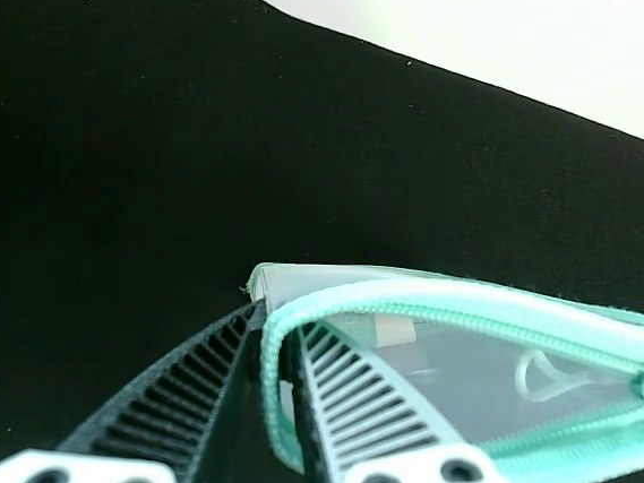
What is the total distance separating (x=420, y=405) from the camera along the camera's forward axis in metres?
0.099

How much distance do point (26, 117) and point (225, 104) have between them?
11.0cm

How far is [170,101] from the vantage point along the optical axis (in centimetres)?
30.1

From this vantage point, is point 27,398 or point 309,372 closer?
point 309,372

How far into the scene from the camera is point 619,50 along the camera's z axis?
1.226ft

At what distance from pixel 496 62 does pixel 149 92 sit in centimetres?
23.0

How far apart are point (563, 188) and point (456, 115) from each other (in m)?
0.086

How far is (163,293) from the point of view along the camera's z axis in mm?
273

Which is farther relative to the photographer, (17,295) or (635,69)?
(635,69)

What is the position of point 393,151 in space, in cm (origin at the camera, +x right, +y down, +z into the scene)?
(4.5, -5.7, 32.7)

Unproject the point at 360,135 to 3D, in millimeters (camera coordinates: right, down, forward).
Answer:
(24, -67, 324)

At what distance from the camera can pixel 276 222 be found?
297mm

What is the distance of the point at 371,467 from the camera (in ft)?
0.256

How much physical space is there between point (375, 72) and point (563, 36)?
0.140 m

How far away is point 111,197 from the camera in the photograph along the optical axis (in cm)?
27.9

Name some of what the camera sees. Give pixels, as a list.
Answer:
- clear pouch (488, 367)

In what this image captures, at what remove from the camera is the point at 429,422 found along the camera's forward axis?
0.308 ft

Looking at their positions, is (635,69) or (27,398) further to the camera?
(635,69)
